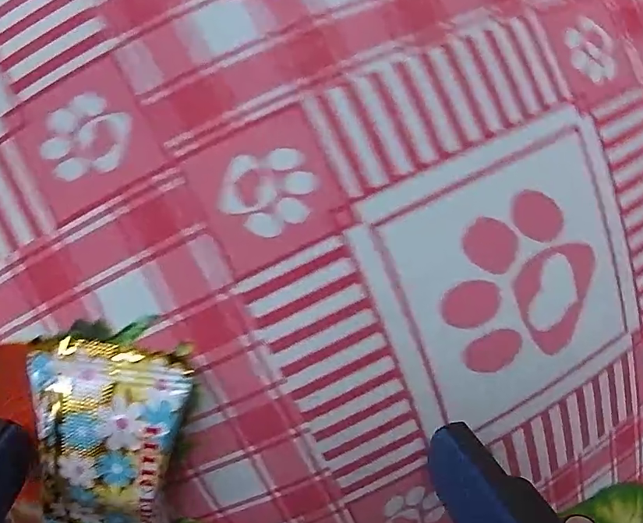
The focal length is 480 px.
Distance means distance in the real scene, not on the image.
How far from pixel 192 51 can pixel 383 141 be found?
0.04 metres

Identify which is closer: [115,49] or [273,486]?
[115,49]

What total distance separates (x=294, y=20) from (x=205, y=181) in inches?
1.58

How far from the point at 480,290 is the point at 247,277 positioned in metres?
0.06

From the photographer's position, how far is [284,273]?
0.10m

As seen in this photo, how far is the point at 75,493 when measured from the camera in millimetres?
97

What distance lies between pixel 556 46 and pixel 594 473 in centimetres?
13.7

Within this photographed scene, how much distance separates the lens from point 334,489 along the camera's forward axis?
0.12 meters

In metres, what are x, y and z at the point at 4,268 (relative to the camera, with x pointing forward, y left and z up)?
(0.092, 0.071, -0.001)

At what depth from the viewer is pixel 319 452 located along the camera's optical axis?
11.6cm

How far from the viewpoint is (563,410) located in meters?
0.13

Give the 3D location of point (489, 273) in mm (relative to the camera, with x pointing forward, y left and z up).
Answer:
(115, -42, -3)

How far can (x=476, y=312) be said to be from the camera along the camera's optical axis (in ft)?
0.38

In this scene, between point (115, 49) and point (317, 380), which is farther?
point (317, 380)

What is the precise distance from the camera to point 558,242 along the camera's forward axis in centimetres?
11.8

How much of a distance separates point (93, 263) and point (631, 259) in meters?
0.15

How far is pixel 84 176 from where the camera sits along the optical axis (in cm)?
9.2

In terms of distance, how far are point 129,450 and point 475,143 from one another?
108 mm

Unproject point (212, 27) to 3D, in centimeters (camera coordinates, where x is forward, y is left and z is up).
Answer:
(9.1, 2.1, 5.0)

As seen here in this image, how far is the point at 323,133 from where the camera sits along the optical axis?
0.10 metres

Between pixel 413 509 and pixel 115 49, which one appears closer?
pixel 115 49
